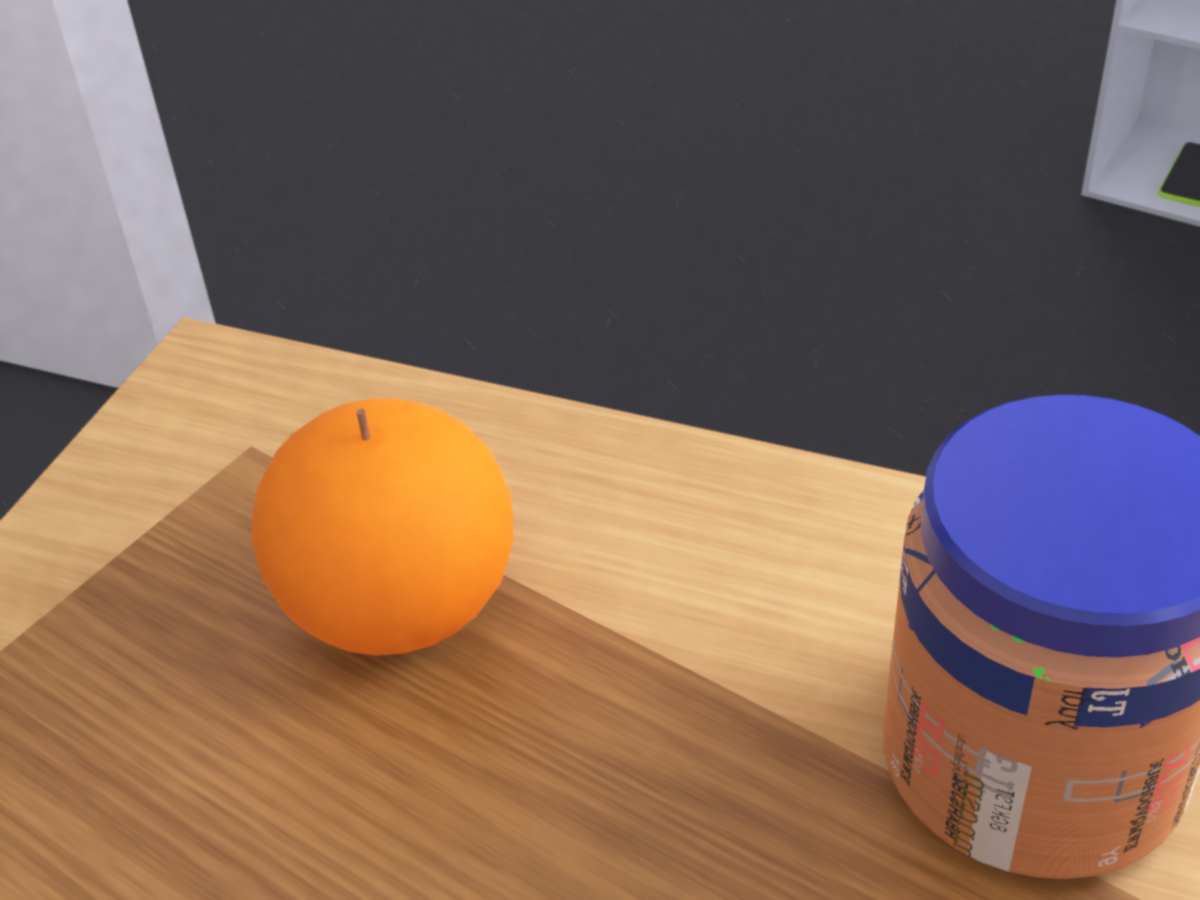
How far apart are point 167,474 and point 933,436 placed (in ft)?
4.596

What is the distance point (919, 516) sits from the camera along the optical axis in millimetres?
409

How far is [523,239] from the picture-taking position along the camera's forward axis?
2186mm

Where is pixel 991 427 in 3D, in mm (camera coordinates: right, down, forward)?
(99, -6, 406)

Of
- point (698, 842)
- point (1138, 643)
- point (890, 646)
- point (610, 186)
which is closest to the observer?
point (1138, 643)

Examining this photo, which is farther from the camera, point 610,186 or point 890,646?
point 610,186

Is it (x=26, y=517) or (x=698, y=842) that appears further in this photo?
(x=26, y=517)

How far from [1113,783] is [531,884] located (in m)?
0.155

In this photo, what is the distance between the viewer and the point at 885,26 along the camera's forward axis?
255.9 centimetres

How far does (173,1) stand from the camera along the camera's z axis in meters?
2.748

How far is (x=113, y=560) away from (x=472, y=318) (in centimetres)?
154.3

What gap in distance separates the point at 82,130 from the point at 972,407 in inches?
41.17

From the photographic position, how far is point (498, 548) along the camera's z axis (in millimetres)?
475

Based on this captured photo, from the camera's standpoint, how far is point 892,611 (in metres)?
0.502

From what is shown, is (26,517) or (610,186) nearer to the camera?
(26,517)

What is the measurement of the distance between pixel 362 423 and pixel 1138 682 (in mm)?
220

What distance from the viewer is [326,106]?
2469 mm

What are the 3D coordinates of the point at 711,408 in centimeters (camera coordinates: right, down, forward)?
(13.3, -4.9, 191.5)

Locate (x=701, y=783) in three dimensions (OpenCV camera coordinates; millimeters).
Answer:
(29, 95, 459)

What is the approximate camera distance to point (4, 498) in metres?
1.864

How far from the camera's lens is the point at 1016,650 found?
14.77 inches

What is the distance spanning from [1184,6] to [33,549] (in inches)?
73.42

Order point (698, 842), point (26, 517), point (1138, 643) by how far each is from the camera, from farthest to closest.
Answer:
point (26, 517) > point (698, 842) > point (1138, 643)
